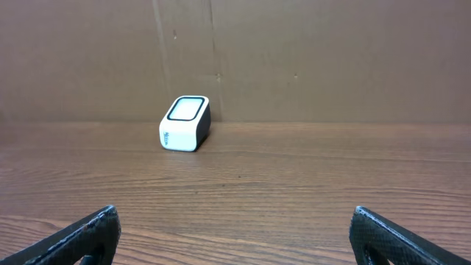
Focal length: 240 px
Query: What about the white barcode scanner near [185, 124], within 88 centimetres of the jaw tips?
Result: Yes
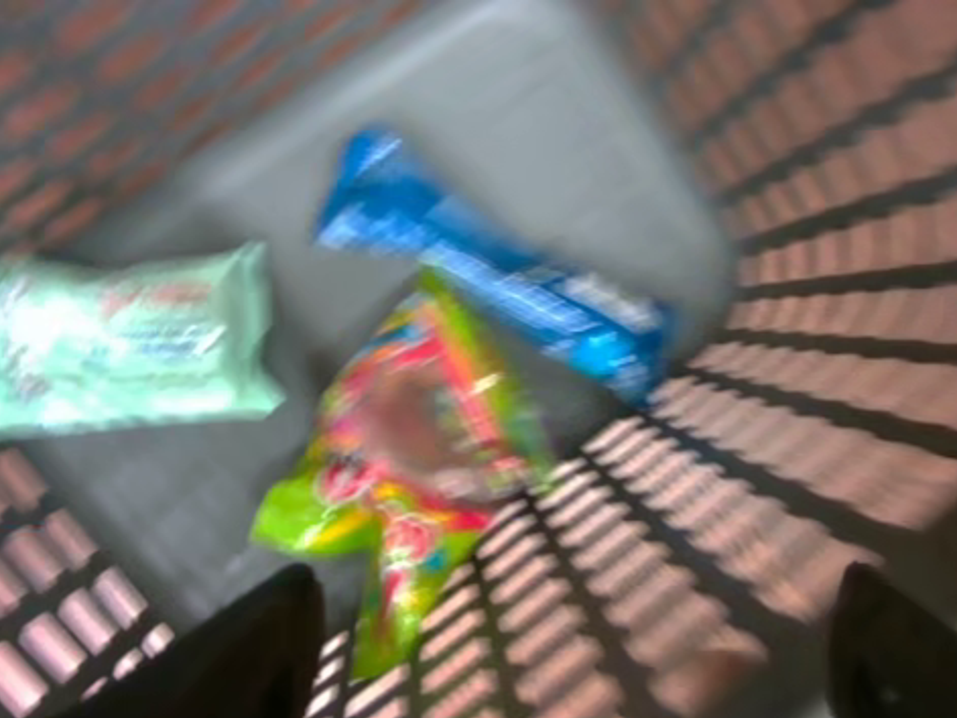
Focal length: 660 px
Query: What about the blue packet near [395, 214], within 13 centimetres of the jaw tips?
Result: No
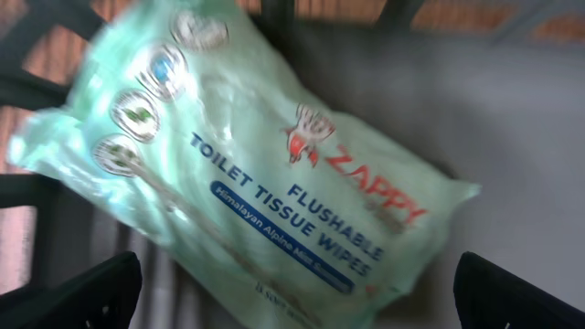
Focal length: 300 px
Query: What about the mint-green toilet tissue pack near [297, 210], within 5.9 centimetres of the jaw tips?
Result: Yes
